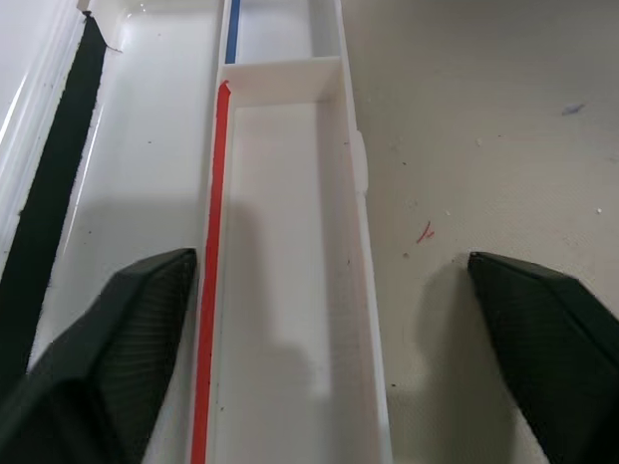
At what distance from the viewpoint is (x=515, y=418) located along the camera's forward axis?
87mm

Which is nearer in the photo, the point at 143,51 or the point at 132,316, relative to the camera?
the point at 132,316

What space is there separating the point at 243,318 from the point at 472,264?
6.0 cm

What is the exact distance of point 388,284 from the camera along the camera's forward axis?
0.104 m

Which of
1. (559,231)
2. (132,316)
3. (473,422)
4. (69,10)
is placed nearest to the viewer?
(132,316)

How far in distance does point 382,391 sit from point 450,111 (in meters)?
0.089

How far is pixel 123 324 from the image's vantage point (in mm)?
63

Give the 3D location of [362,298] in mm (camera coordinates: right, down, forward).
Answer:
(13, 16, 98)

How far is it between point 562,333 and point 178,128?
11.4cm

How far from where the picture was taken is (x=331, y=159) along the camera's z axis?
0.118 m

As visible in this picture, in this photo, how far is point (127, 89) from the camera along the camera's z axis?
133 millimetres

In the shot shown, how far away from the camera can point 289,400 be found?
3.60 inches

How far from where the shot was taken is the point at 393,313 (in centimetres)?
10.1

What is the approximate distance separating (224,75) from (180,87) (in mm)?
22

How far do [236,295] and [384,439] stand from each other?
48 mm

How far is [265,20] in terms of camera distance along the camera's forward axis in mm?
144

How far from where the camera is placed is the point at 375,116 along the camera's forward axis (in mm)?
127

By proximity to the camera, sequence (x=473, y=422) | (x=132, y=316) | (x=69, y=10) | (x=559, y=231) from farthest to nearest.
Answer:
(x=69, y=10)
(x=559, y=231)
(x=473, y=422)
(x=132, y=316)

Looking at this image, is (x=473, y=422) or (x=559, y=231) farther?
(x=559, y=231)

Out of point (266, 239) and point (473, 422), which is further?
point (266, 239)

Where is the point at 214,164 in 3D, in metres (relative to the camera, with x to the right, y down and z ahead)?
(-0.027, -0.019, 0.111)

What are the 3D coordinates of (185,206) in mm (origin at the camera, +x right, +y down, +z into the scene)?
(-35, -7, 112)
